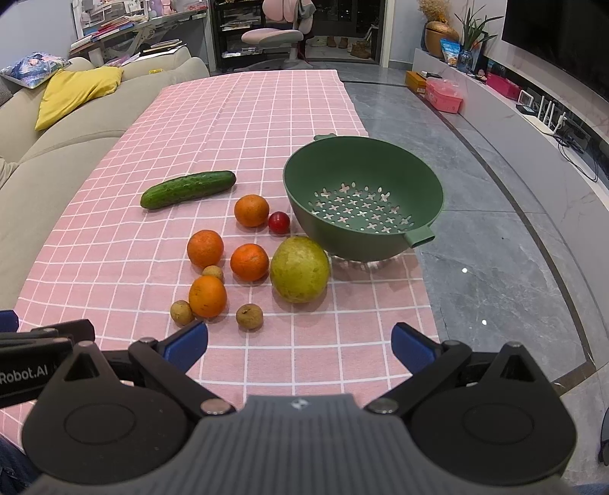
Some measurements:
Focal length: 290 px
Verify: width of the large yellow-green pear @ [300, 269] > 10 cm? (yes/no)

no

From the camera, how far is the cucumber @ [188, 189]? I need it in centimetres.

40.5 cm

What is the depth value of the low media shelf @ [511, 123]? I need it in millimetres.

1170 mm

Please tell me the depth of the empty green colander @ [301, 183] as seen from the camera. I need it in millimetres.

382 mm

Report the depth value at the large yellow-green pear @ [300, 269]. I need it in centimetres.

27.4 cm

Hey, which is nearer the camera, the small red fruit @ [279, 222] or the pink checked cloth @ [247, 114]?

the small red fruit

